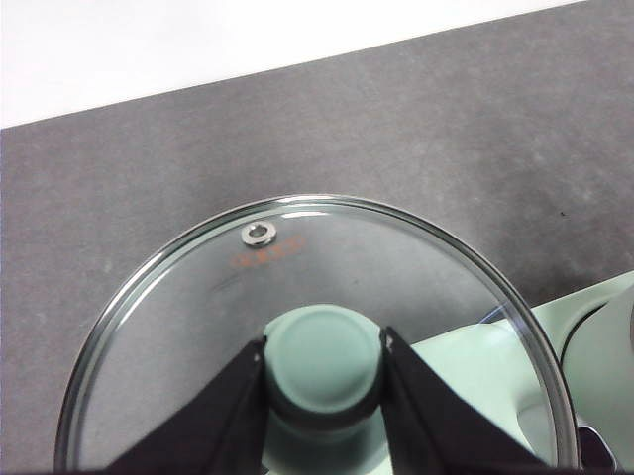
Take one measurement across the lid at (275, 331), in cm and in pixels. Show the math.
True span ≈ 15.1 cm
Edges: (91, 333), (540, 330)
Span in the image = √((540 - 91)² + (333 - 330)²) = 449 px
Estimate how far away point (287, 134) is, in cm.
49.1
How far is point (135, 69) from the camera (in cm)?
46.9
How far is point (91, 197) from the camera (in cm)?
43.8
